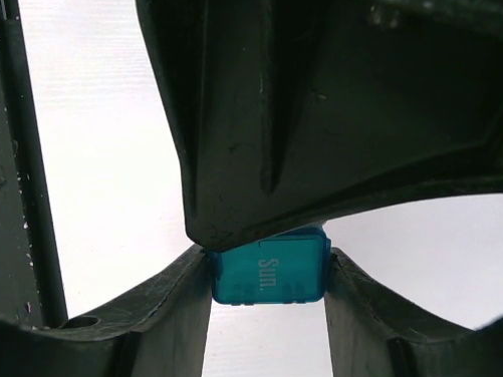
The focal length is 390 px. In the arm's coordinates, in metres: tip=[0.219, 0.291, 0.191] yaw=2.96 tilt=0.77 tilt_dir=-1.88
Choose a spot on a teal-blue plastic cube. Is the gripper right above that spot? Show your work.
Teal-blue plastic cube: pixel (279, 270)
Going straight down, the gripper lands at: (268, 252)
Error right in the picture ≈ 0.001 m
Error up in the picture ≈ -0.001 m
Picture right, in the arm's axes = (cos(yaw), sin(yaw)) = (cos(2.96), sin(2.96)) = (-0.984, 0.181)
Picture up, in the arm's axes = (-sin(yaw), cos(yaw)) = (-0.181, -0.984)
Move = error right × picture right + error up × picture up = 0.001 × (-0.984, 0.181) + (-0.001) × (-0.181, -0.984) = (-0.001, 0.001) m
Target = tip + move = (0.219, 0.291) + (-0.001, 0.001) = (0.218, 0.292) m
Distance to move = √((-0.001)² + 0.001²) = 0.001 m
Lined up (within 0.02 m)? 0.001 < 0.02, so yes
